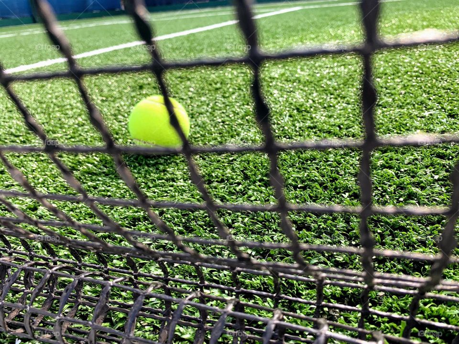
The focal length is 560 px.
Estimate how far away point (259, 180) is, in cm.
55.7
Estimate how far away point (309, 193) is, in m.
0.531
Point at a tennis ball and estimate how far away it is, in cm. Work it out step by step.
Position in the image: (157, 122)
Edges: (129, 118), (189, 128)
Span in pixels = √((189 - 129)² + (128 - 118)²) = 61 px
Actual span ≈ 6.7 cm
Depth = focal length · actual span / span in pixels = 560 · 6.7 / 61 = 61.5 cm
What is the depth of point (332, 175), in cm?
55.0
